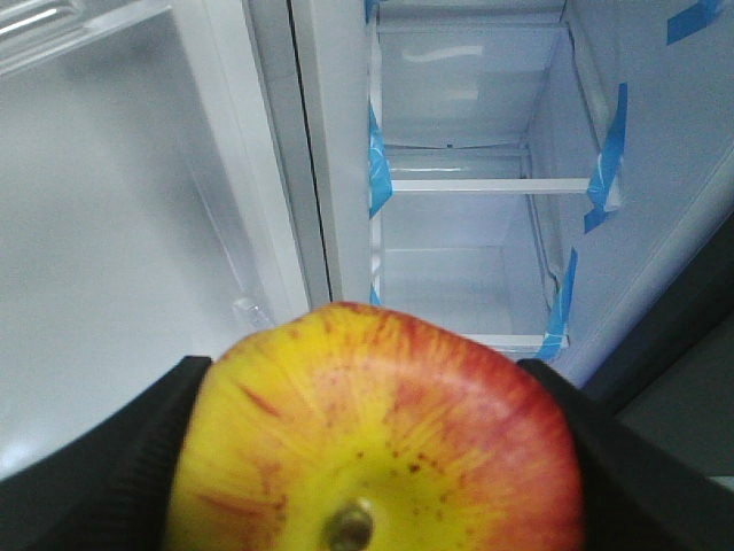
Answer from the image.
Need depth of point (515, 200) from the camera. Report lengths in cm. Use a full sentence.
Seen from the camera, point (515, 200) lies at a depth of 108.1 centimeters.
Camera distance of point (246, 416), in cm? Use a full sentence.
Point (246, 416) has a depth from the camera of 8.3 centimeters.
Give me the range from the camera to point (496, 488). Report lengths in cm. Use a full sentence.
Relative to the camera, point (496, 488) sits at a depth of 8.0 centimeters.
I'd like the distance from the camera to point (139, 426). Report lengths in cm. Use a full sentence.
In this image, the depth of point (139, 426) is roughly 8.4 centimeters.
Length of the straight line joining point (515, 200) and point (210, 274), in cm? Use a full sentence.
The 3D distance between point (515, 200) and point (210, 274) comes to 80.0 centimeters.
How much distance lies between point (246, 416) and point (461, 502), point to point, in cm? Use a full sentence.
distance from point (246, 416) to point (461, 502) is roughly 3.3 centimeters
please estimate depth for point (210, 274)
Report lengths in cm. Use a full sentence.
From where the picture was taken, point (210, 274) is about 39.5 centimeters away.
